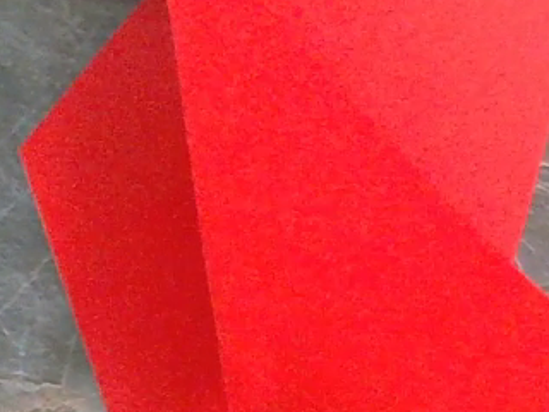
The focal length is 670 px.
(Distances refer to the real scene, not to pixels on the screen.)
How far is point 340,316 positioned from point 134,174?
5.0 centimetres

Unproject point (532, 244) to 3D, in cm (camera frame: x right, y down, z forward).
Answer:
(5.6, 0.8, 14.0)

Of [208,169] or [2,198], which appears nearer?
[208,169]

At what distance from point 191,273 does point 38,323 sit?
0.089 ft

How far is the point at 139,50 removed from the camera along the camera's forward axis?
127mm

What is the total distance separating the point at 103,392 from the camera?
112 mm

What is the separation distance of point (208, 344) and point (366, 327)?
3.3 centimetres

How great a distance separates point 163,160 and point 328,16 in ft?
0.136

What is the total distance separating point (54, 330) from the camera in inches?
4.58

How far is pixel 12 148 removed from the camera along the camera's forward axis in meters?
0.133

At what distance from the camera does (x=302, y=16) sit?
0.297ft

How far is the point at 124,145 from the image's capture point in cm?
12.2

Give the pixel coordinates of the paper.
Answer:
(361, 263)

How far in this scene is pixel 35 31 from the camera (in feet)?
0.483

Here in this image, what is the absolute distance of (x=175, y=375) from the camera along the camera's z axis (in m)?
0.110

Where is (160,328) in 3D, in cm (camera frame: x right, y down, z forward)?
(-1.8, 2.0, 11.2)

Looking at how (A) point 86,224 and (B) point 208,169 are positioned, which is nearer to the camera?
(B) point 208,169
